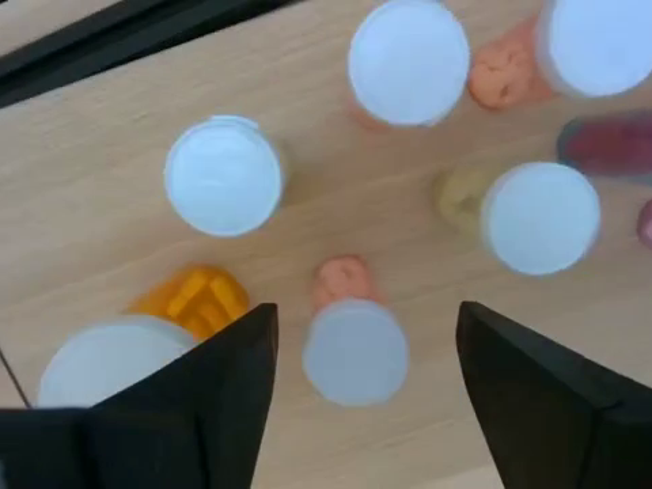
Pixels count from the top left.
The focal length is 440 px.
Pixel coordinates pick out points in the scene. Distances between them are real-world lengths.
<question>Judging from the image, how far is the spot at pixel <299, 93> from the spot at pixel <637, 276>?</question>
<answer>142 mm.</answer>
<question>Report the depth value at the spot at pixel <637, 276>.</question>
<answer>165 mm.</answer>
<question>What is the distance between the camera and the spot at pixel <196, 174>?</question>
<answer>97 mm.</answer>
